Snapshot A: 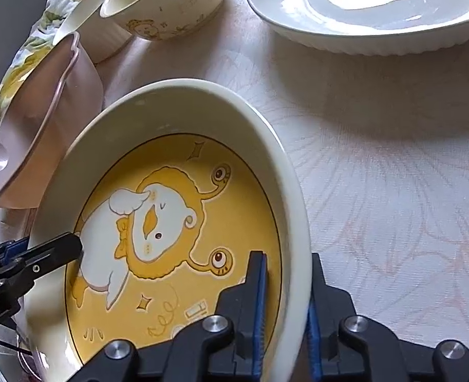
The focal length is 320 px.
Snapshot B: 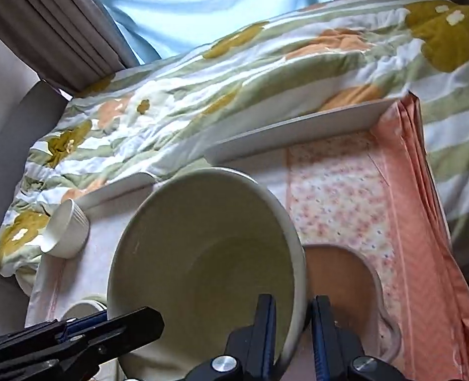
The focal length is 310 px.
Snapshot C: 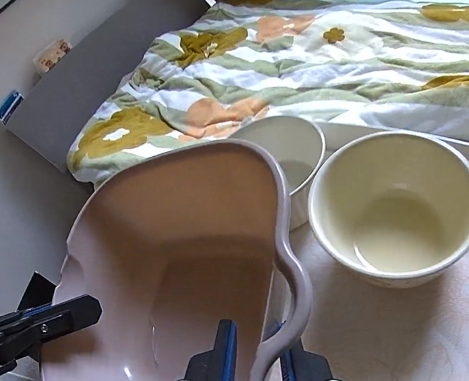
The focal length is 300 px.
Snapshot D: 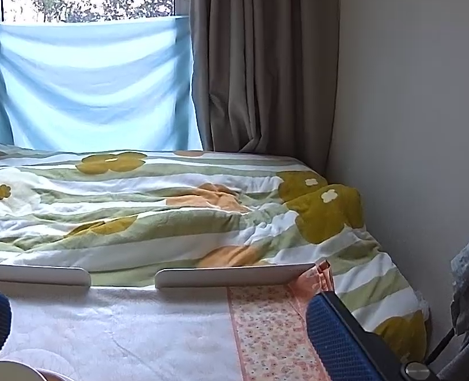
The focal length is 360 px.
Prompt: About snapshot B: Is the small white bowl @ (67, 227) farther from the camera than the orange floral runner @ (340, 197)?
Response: yep

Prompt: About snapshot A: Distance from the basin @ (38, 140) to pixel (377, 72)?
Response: ~20.3 cm

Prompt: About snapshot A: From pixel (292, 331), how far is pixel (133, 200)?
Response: ~12.7 cm

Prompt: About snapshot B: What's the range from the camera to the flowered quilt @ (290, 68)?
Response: ~70.8 cm

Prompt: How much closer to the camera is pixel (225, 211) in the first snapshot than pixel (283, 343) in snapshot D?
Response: 32.0 cm

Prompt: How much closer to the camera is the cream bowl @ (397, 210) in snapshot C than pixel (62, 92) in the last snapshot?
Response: 129.9 cm

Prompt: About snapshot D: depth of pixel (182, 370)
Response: ~40.4 cm

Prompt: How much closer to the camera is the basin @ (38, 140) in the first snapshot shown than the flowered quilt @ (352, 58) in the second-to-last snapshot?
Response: 52.2 cm

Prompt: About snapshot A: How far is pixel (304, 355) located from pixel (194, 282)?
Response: ~5.8 cm

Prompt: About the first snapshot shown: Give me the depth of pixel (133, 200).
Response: ~18.0 cm

